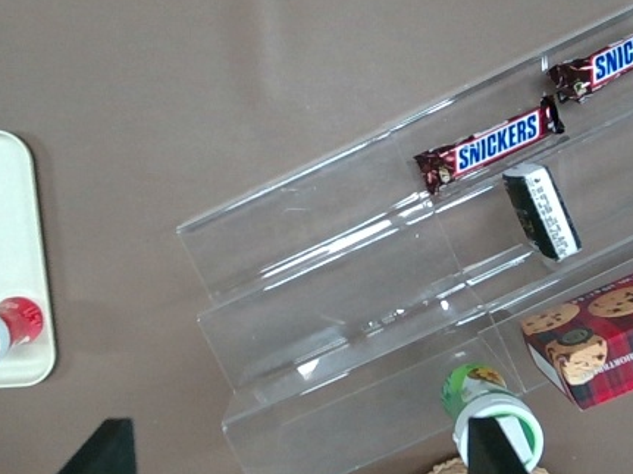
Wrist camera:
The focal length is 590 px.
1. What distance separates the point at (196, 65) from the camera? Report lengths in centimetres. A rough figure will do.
57 centimetres
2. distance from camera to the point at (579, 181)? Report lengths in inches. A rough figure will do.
22 inches
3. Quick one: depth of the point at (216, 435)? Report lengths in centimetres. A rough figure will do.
62 centimetres
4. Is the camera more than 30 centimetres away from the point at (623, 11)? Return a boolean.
True
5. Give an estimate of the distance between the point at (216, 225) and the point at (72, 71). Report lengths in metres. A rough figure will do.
0.20 metres
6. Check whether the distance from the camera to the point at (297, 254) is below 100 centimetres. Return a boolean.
True
